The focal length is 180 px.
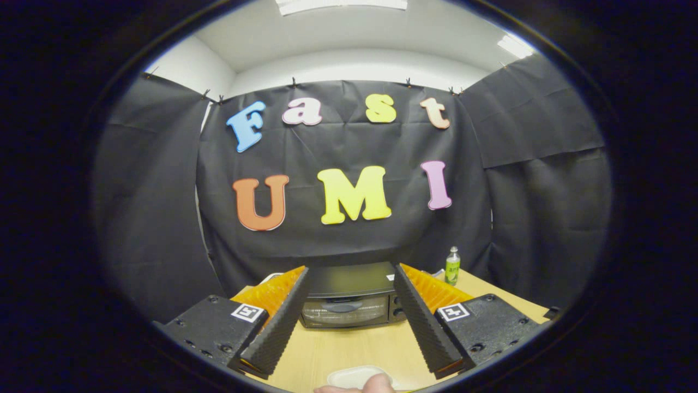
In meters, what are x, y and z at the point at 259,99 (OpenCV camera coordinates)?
(-0.621, -0.749, 0.835)

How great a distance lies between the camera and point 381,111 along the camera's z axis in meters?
0.939

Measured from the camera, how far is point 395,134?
94.5cm

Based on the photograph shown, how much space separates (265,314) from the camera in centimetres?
6.3

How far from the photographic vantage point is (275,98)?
0.855 m

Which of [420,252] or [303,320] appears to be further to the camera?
[420,252]

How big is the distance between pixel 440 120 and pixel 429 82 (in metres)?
0.495

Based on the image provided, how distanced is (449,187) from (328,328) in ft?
3.250

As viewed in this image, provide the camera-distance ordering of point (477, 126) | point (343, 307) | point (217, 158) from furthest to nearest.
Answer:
point (477, 126), point (217, 158), point (343, 307)

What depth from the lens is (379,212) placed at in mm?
872

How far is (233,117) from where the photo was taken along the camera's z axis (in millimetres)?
799

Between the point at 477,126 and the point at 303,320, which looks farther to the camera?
the point at 477,126

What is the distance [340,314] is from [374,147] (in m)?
0.890

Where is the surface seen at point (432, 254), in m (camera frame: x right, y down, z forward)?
(0.449, 0.362, 0.885)

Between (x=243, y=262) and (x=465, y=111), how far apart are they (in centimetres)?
188.4

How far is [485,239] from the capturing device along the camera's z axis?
2.849 ft

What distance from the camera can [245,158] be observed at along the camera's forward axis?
808 mm
